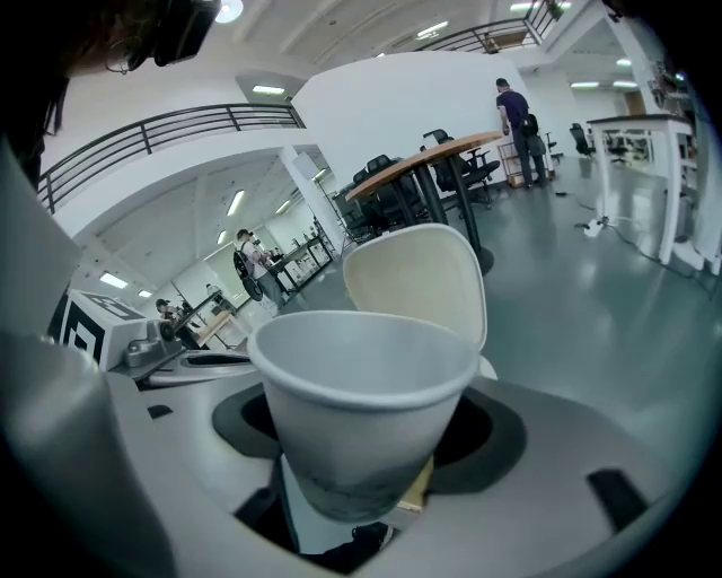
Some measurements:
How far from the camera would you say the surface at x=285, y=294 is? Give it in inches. 108.6 in
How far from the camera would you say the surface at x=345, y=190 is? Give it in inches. 104.7 in
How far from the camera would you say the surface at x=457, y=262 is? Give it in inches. 7.3 in
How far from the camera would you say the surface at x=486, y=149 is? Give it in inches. 71.1 in
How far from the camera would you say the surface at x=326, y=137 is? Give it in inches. 108.2 in
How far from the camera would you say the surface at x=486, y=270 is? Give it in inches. 36.6 in
